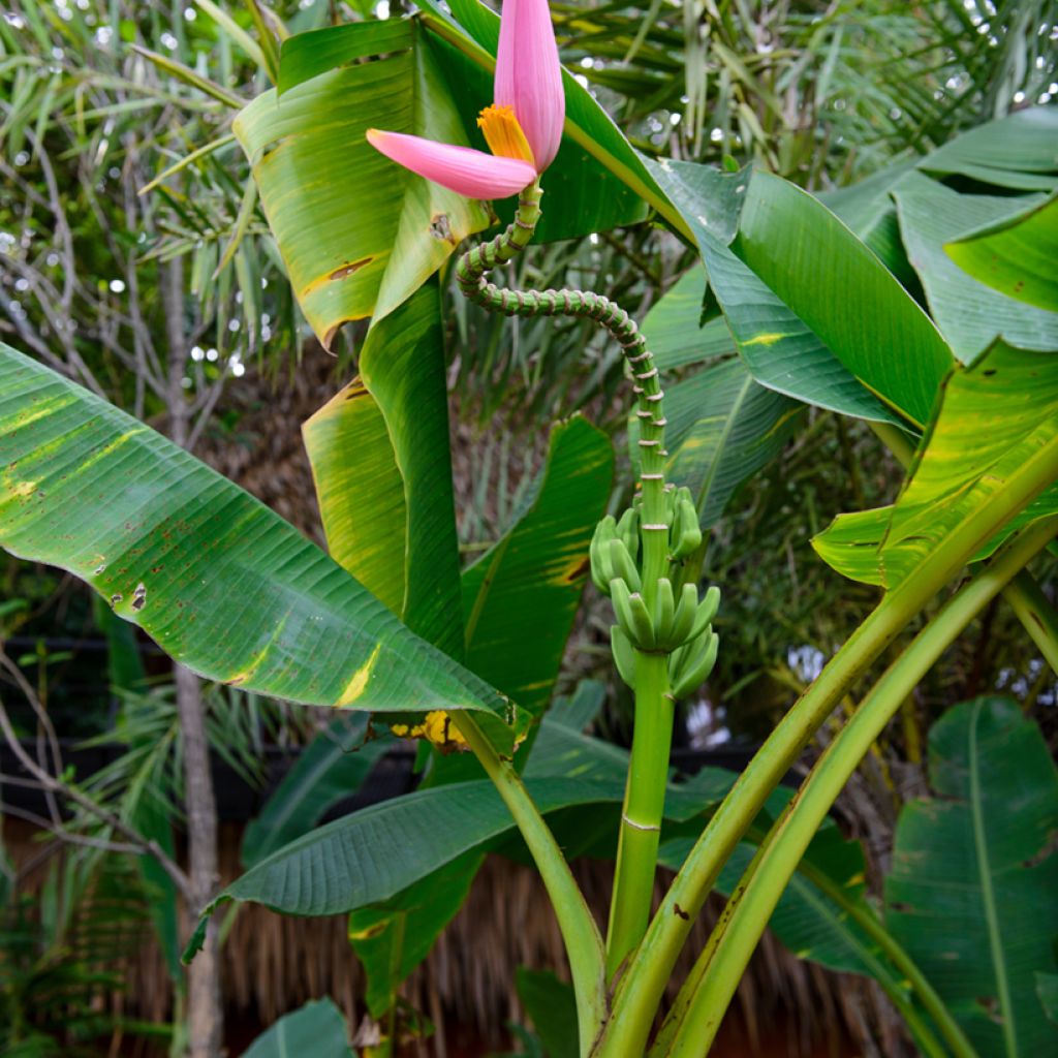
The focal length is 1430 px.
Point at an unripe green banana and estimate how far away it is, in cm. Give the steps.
Position in the image: (602, 555)
Endpoints: (600, 590), (608, 515)
Span in pixels = √((608 − 600)² + (590 − 515)²) = 75 px
Physical span ≈ 7.2 cm
Depth = focal length × physical span / span in pixels = 1430 × 7.2 / 75 = 137.3 cm
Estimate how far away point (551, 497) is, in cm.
169.4
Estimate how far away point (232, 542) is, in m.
1.305
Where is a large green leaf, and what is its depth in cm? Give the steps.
Position in the image: (445, 829)
Endpoints: (209, 909), (729, 774)
Span in pixels = √((729 − 209)² + (909 − 774)²) = 537 px
Physical span ≈ 59.0 cm
Depth = focal length × physical span / span in pixels = 1430 × 59.0 / 537 = 157.1 cm
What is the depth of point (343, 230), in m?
1.480
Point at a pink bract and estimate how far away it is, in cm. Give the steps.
Position in the image: (456, 165)
Endpoints: (367, 139), (528, 184)
Span in pixels = √((528 − 367)² + (184 − 139)²) = 167 px
Physical span ≈ 12.8 cm
Depth = focal length × physical span / span in pixels = 1430 × 12.8 / 167 = 109.6 cm
